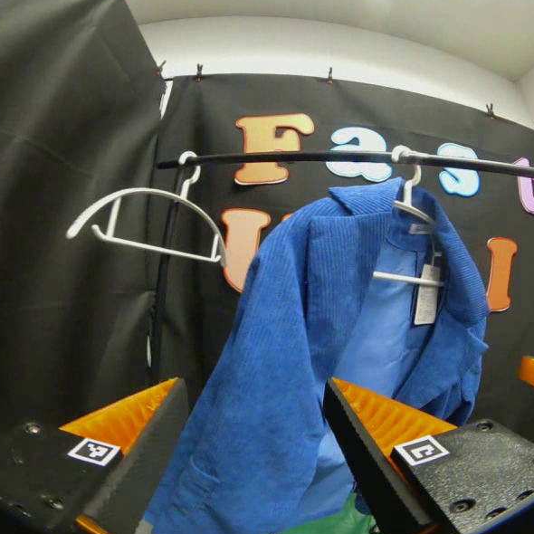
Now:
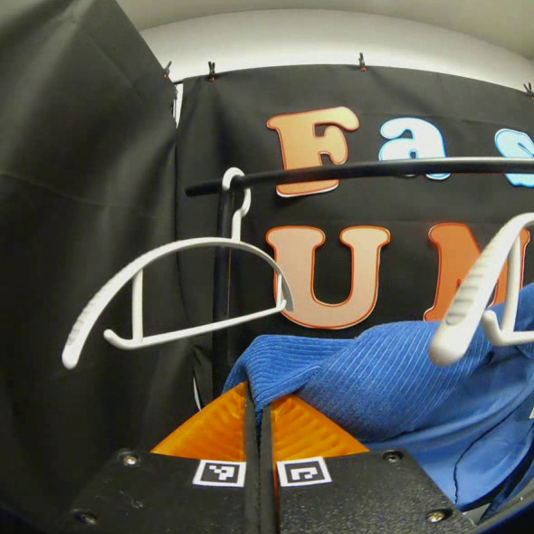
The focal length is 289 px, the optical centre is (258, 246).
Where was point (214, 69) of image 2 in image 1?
[201, 70]
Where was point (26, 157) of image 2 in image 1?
[45, 130]
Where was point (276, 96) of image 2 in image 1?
[248, 99]
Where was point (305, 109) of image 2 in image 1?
[270, 113]
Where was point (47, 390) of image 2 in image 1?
[24, 318]
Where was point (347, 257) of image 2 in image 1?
hidden
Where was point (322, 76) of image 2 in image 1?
[291, 85]
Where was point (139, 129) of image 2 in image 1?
[129, 118]
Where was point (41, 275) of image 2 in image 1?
[40, 219]
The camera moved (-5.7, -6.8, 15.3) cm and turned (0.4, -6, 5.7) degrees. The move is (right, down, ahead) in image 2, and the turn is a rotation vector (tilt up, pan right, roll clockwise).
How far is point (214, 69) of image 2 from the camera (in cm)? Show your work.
Match in image 1: (201, 70)
Lens distortion: too large to triangulate
Depth ≈ 94.3 cm
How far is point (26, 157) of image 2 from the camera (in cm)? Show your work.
Match in image 1: (45, 130)
Lens distortion: too large to triangulate
Depth ≈ 31.4 cm
